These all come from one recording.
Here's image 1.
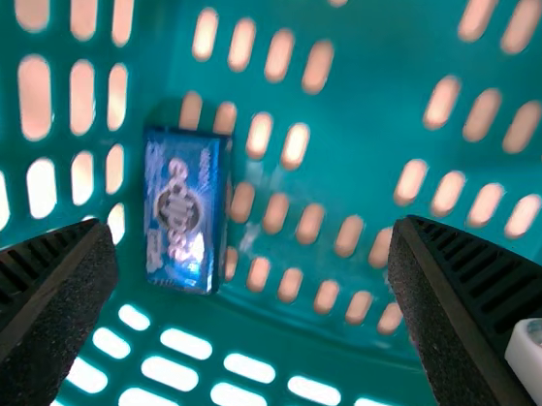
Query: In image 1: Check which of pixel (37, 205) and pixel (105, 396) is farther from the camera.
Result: That would be pixel (105, 396).
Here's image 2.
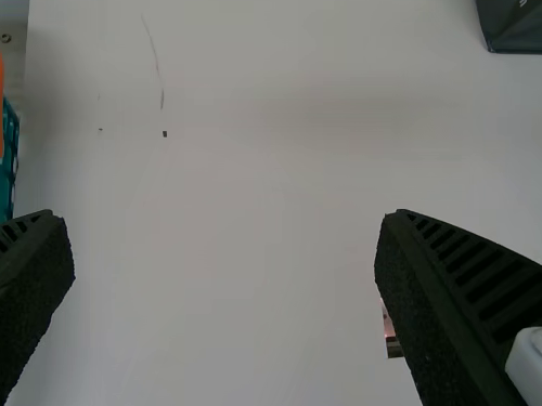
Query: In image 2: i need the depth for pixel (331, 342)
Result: It's 36.8 centimetres away.
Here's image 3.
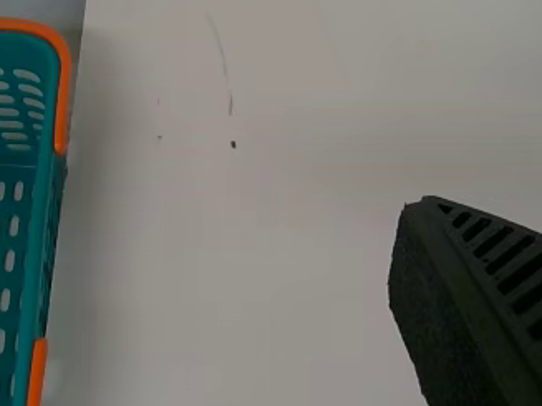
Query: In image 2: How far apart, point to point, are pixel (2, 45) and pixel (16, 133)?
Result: Around 17.2 centimetres, point to point.
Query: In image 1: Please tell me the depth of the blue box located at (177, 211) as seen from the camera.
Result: 17.8 centimetres from the camera.
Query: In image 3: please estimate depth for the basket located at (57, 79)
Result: Approximately 43.8 centimetres.
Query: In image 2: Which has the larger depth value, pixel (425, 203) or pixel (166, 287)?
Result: Pixel (425, 203) lies farther out.
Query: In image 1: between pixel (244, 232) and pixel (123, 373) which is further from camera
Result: That would be pixel (244, 232).
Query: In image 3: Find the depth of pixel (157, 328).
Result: 44.1 centimetres or so.
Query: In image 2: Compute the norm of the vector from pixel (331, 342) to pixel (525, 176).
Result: About 26.7 centimetres, straight-line.
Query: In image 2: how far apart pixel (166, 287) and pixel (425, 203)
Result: Estimated: 25.4 centimetres.
